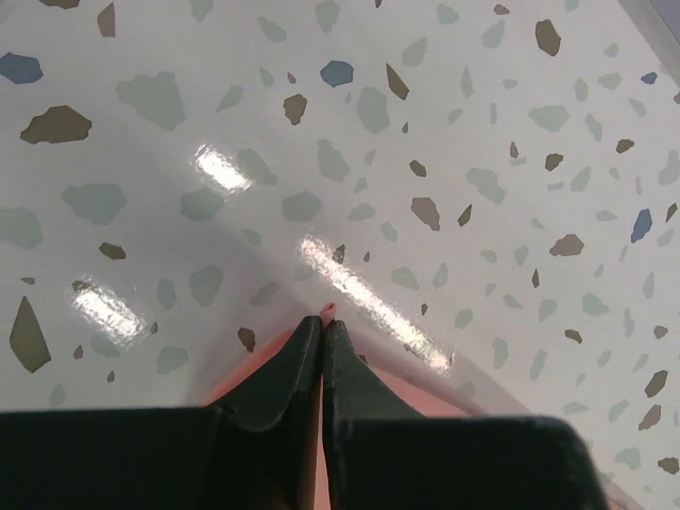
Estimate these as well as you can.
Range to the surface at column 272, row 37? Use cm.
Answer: 18.7
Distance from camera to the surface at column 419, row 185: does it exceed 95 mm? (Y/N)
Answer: Y
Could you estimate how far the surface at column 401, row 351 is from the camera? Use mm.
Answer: 218
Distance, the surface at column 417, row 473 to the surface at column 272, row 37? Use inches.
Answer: 7.8
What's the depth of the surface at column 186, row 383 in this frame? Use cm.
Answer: 19.5
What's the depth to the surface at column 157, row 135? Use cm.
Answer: 18.0
